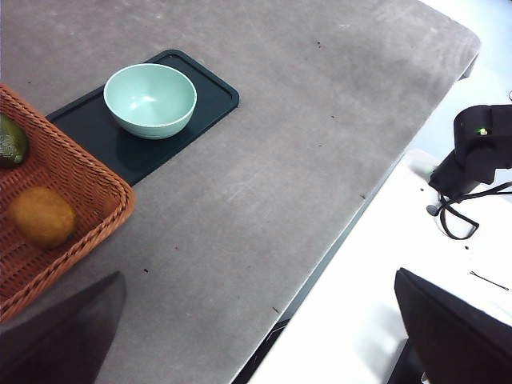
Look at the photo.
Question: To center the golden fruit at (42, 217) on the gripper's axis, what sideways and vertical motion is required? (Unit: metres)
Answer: Left: 0.23 m; down: 0.09 m.

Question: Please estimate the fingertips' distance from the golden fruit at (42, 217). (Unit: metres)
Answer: 0.34 m.

